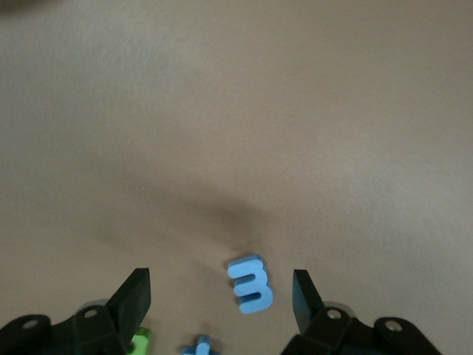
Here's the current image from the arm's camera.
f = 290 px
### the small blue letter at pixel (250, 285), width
around 2.4 cm

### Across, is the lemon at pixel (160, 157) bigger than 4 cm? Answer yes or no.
The camera can't see the lemon from here.

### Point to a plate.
This photo doesn't show any plate.

